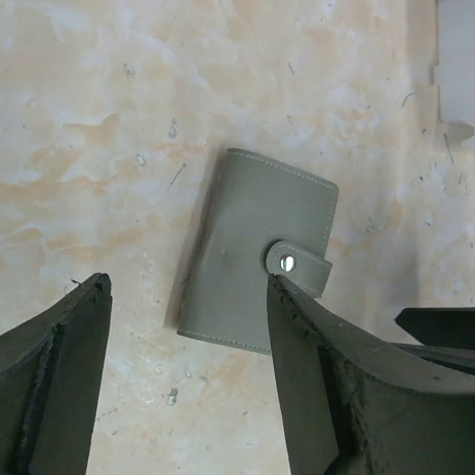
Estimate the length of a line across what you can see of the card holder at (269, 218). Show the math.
Actual span ≈ 10.3 cm
Opposite edges: (237, 347), (290, 166)
Apparent span = √((290 - 237)² + (347 - 166)²) = 189 px
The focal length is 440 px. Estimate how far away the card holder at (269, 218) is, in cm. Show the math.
Depth = focal length × actual span / apparent span = 440 × 10.3 / 189 = 24.0 cm
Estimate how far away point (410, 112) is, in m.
0.32
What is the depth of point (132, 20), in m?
0.23
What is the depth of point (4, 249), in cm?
20.5
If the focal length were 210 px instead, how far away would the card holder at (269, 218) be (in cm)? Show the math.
Depth = focal length × actual span / apparent span = 210 × 10.3 / 189 = 11.4 cm
